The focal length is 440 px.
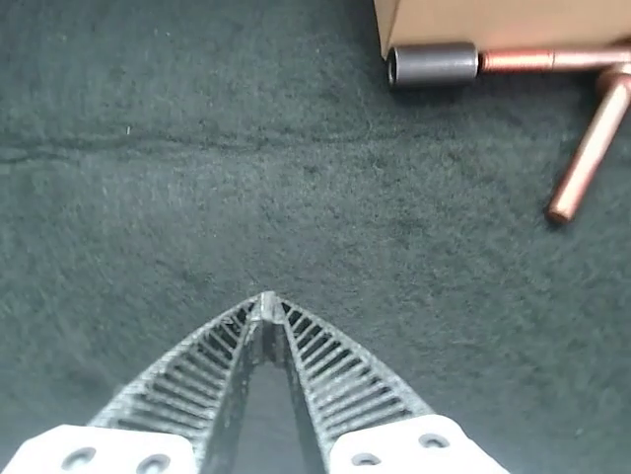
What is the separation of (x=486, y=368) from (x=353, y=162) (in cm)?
8.7

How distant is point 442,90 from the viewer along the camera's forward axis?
182mm

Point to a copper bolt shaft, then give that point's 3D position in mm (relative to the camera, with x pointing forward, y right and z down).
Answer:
[537,59], at (180, 90, -72)

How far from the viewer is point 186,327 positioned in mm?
151

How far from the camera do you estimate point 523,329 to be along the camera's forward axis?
153 millimetres

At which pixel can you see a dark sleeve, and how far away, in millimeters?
(434, 64), 171 millimeters

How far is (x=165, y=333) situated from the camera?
0.494ft

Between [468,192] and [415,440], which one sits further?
[468,192]

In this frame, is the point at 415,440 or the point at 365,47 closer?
the point at 415,440

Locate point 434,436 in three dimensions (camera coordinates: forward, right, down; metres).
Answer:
(0.076, 0.020, 0.034)

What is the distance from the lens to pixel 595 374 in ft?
0.486

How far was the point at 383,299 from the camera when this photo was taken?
0.155 m

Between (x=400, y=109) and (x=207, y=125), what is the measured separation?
0.253 ft

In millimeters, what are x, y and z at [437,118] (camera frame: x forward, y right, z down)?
(178, 49, -48)

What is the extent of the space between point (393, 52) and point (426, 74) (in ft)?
0.050

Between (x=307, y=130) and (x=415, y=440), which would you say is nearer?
(x=415, y=440)

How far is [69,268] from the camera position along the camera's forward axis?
156mm

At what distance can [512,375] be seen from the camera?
0.486 ft
